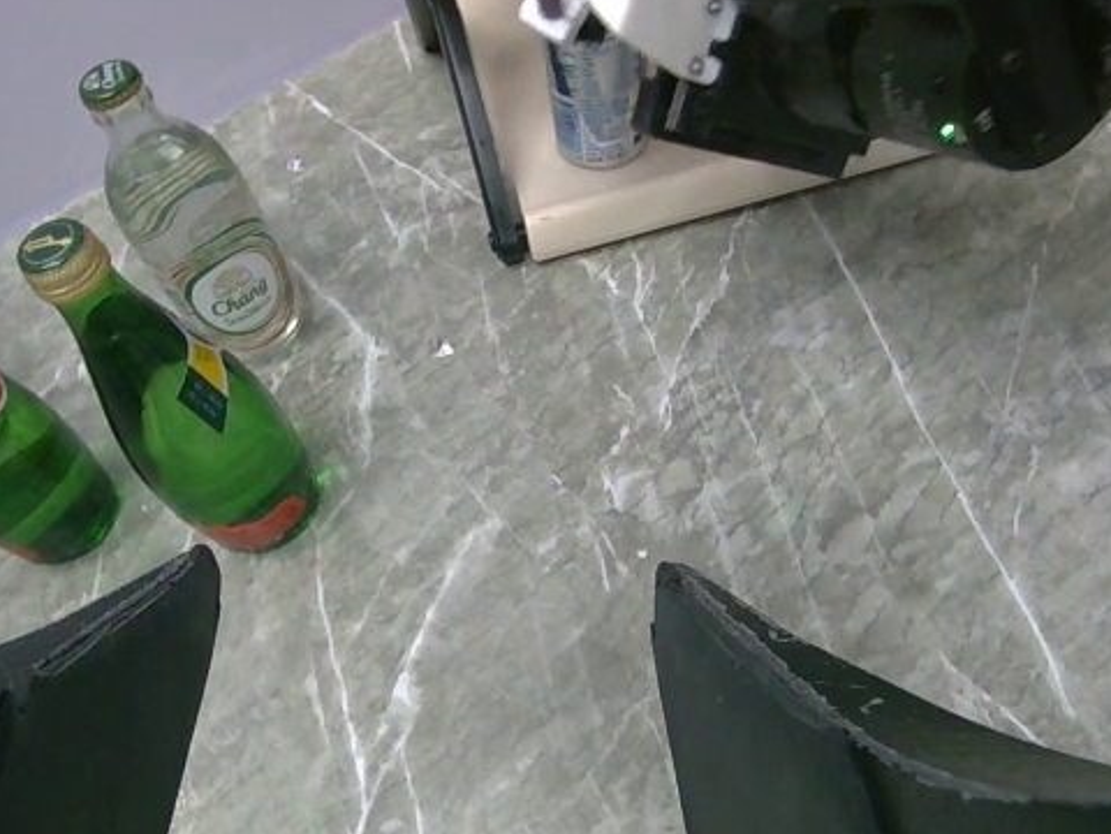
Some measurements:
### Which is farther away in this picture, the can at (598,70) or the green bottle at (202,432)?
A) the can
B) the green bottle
A

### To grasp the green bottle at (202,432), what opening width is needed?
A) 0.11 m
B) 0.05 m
B

